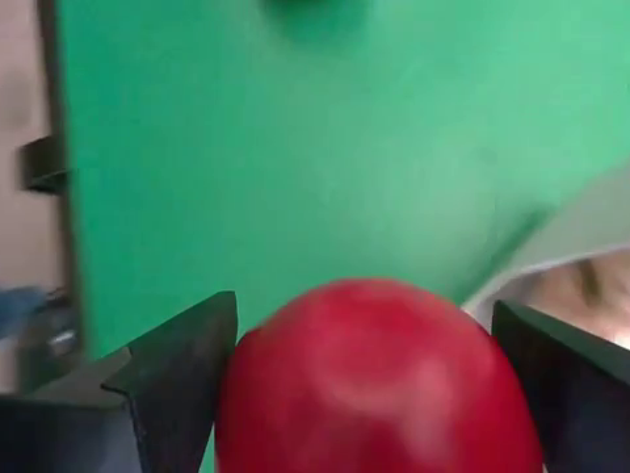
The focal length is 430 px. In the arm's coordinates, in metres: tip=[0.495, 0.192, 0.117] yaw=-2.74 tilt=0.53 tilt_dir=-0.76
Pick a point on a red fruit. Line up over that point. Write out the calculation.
Red fruit: pixel (372, 385)
Going straight down, the gripper lands at: (372, 312)
Offset right in the image ≈ 0.006 m
Offset up in the image ≈ -0.009 m
Image right, in the arm's axes = (cos(yaw), sin(yaw)) = (cos(-2.74), sin(-2.74)) = (-0.920, -0.391)
Image up, in the arm's axes = (-sin(yaw), cos(yaw)) = (0.391, -0.920)
Move = offset right × image right + offset up × image up = 0.006 × (-0.920, -0.391) + (-0.009) × (0.391, -0.920) = (-0.009, 0.006) m
Target = tip + move = (0.495, 0.192) + (-0.009, 0.006) = (0.486, 0.198) m
Length of the move = √((-0.009)² + 0.006²) = 0.011 m
Lined up already (within 0.02 m)? 0.011 < 0.02, so yes
